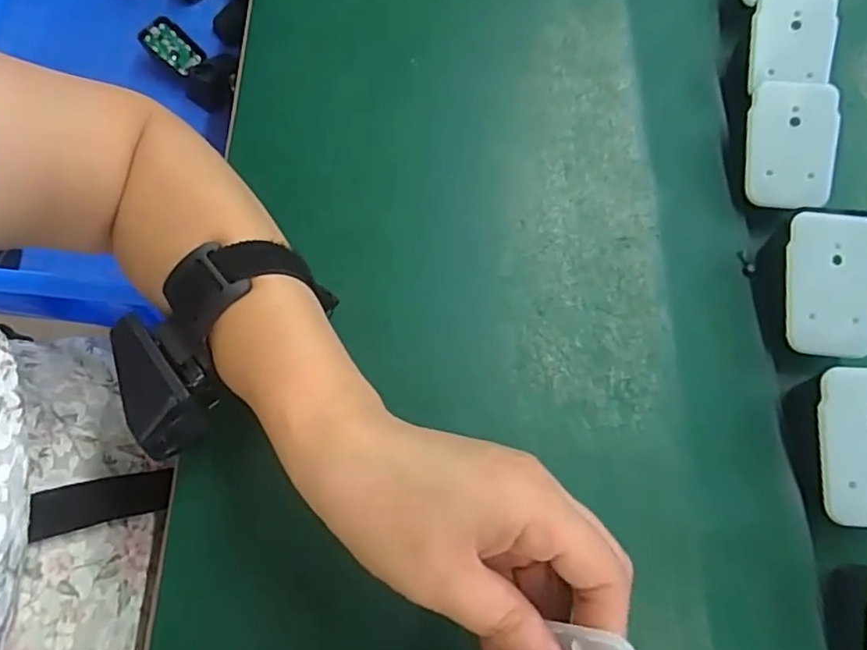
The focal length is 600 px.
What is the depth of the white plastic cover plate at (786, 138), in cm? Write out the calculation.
Edges: (792, 83), (792, 210)
Physical size ~ 6.8 cm
Size in the image = 210 - 83 = 127 px
Depth = focal length * physical size / size in the image = 600 * 6.8 / 127 = 32.1 cm
